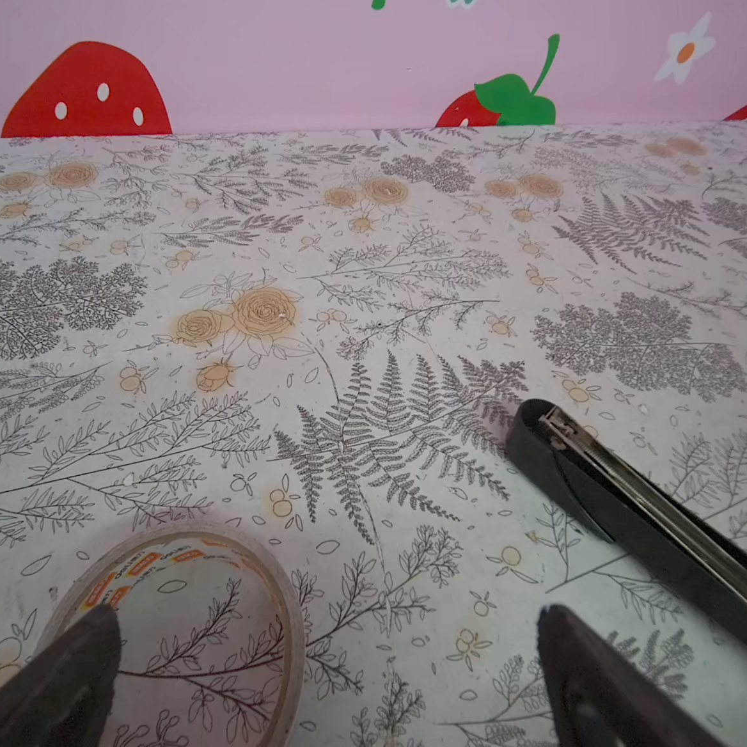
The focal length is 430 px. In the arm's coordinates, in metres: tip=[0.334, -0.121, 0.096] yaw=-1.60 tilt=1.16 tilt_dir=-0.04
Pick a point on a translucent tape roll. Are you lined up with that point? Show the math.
Translucent tape roll: at (203, 598)
Going straight down, the gripper lands at: (318, 687)
Error right in the picture ≈ -0.048 m
Error up in the picture ≈ 0.029 m
Picture right, in the arm's axes = (cos(yaw), sin(yaw)) = (cos(-1.60), sin(-1.60)) = (-0.029, -1.000)
Picture up, in the arm's axes = (-sin(yaw), cos(yaw)) = (1.000, -0.029)
Move = error right × picture right + error up × picture up = -0.048 × (-0.029, -1.000) + 0.029 × (1.000, -0.029) = (0.030, 0.047) m
Goal = tip + move = (0.334, -0.121) + (0.030, 0.047) = (0.364, -0.074) m
Length of the move = √(0.030² + 0.047²) = 0.056 m
Lined up (within 0.02 m)? 0.056 ≥ 0.02, so no
